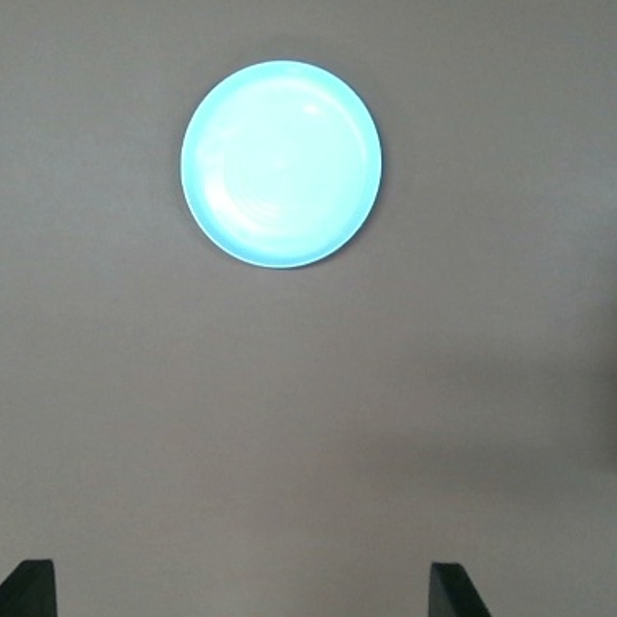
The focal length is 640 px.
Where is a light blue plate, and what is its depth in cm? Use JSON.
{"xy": [282, 151], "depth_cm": 59.1}
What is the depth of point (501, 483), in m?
0.625
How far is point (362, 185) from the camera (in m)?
0.585
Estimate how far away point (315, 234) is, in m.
0.600
